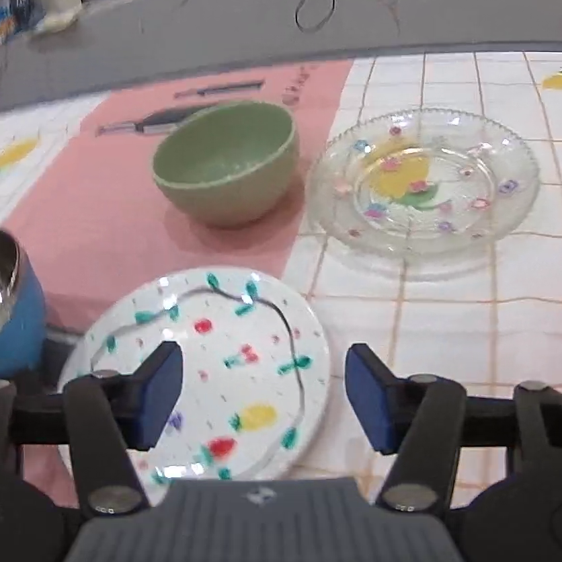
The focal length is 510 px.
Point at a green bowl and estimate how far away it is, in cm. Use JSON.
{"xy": [232, 158], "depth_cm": 34.9}
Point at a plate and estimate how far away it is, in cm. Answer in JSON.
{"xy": [415, 183], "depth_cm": 31.4}
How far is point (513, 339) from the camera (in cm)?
21.5
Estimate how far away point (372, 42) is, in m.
1.354
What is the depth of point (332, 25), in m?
1.353
